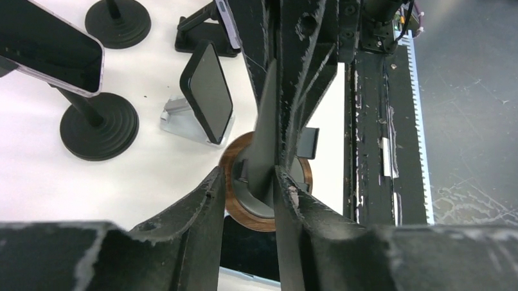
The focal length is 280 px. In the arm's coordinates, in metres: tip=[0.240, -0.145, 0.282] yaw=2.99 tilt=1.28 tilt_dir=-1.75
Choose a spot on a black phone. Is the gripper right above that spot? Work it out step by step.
Black phone: at (22, 33)
Going straight down, the gripper lands at: (237, 223)
Gap right in the image ≈ -0.206 m
Gap up in the image ≈ 0.150 m
Image right, in the arm's axes = (cos(yaw), sin(yaw)) = (cos(2.99), sin(2.99)) = (-0.989, 0.151)
Image up, in the arm's axes = (-sin(yaw), cos(yaw)) = (-0.151, -0.989)
Move = gap right × image right + gap up × image up = -0.206 × (-0.989, 0.151) + 0.150 × (-0.151, -0.989) = (0.181, -0.179) m
Goal = tip + move = (0.240, -0.145) + (0.181, -0.179) = (0.421, -0.324) m
Distance to move = √(0.181² + (-0.179)²) = 0.255 m
Lined up (within 0.02 m)? 0.255 ≥ 0.02, so no
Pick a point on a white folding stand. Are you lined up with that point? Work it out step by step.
White folding stand: at (180, 124)
Going straight down, the gripper lands at: (237, 223)
Gap right in the image ≈ -0.092 m
Gap up in the image ≈ 0.154 m
Image right, in the arm's axes = (cos(yaw), sin(yaw)) = (cos(2.99), sin(2.99)) = (-0.989, 0.151)
Image up, in the arm's axes = (-sin(yaw), cos(yaw)) = (-0.151, -0.989)
Move = gap right × image right + gap up × image up = -0.092 × (-0.989, 0.151) + 0.154 × (-0.151, -0.989) = (0.068, -0.166) m
Goal = tip + move = (0.240, -0.145) + (0.068, -0.166) = (0.308, -0.311) m
Distance to move = √(0.068² + (-0.166)²) = 0.179 m
Lined up (within 0.02 m)? 0.179 ≥ 0.02, so no
